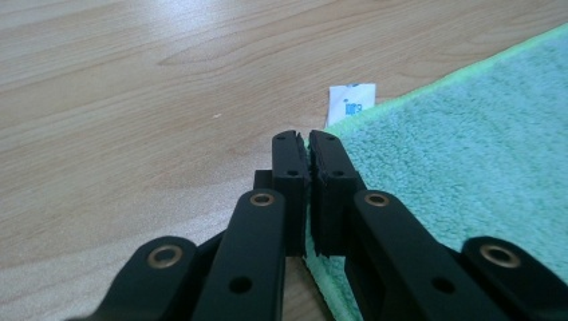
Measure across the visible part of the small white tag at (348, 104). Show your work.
Actual size ≈ 2.0 cm
Opposite edges: (330, 106), (374, 103)
Size in pixels = √((374 - 330)² + (106 - 103)²) = 44 px
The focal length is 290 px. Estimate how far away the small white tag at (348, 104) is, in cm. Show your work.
Distance from the camera = focal length · actual size / size in pixels = 290 · 2.0 / 44 = 13.2 cm
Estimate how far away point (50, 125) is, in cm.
11.2
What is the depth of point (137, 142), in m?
0.113
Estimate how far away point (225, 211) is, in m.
0.105
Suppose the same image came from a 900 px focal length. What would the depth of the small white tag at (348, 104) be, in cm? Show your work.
Distance from the camera = focal length · actual size / size in pixels = 900 · 2.0 / 44 = 40.9 cm
